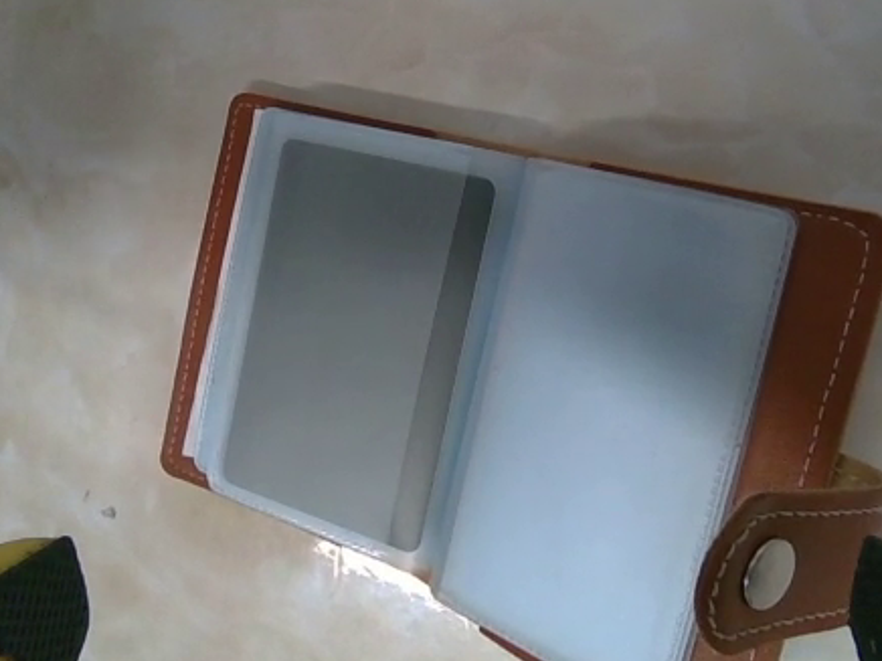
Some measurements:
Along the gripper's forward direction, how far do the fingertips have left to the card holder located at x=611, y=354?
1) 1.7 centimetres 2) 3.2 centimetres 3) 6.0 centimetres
3
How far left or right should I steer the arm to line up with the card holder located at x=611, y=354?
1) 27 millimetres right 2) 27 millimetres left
1
